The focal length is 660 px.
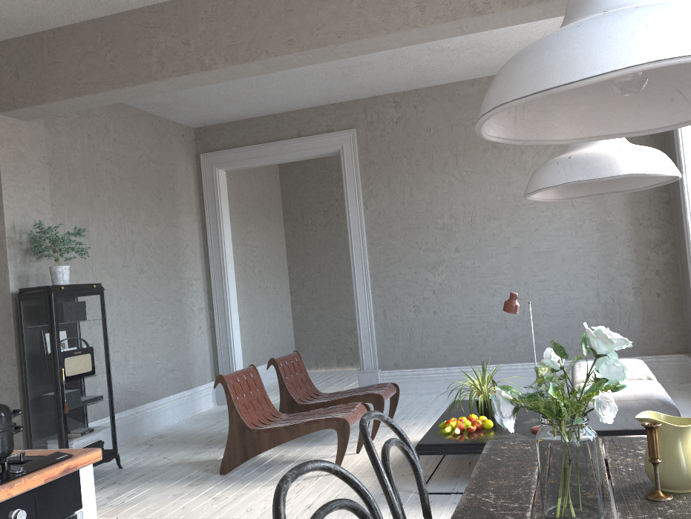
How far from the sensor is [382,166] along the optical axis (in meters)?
7.20

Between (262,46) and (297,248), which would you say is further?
(297,248)

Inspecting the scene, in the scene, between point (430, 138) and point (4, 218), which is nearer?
point (4, 218)

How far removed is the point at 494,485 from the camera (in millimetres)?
1656

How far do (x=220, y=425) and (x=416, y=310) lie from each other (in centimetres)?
234

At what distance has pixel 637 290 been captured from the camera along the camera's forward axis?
634 centimetres

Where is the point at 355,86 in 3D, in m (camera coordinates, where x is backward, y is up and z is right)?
(-6.83, 1.79, 0.10)

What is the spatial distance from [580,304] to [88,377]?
456 centimetres

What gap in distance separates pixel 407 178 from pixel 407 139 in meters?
0.42

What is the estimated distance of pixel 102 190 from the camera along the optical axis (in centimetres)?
633

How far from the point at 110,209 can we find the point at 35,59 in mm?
1791

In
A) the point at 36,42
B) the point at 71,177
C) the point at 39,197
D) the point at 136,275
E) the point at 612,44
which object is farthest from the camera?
the point at 136,275

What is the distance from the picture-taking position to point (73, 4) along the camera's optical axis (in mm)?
4491

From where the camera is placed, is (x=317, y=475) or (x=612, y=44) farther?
(x=317, y=475)

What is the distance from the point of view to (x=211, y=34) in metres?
4.43

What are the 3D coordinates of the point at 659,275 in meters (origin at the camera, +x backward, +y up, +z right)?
(-6.27, -0.15, 3.07)

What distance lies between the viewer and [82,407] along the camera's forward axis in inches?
194

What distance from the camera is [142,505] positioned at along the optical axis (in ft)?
13.9

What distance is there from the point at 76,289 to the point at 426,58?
3.64 meters

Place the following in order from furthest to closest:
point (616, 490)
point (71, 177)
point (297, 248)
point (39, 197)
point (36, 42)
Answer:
1. point (297, 248)
2. point (71, 177)
3. point (39, 197)
4. point (36, 42)
5. point (616, 490)

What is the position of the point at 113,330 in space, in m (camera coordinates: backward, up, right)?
(-6.29, -0.66, -2.17)

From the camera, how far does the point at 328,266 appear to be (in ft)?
32.5

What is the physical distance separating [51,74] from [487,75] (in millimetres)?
4125
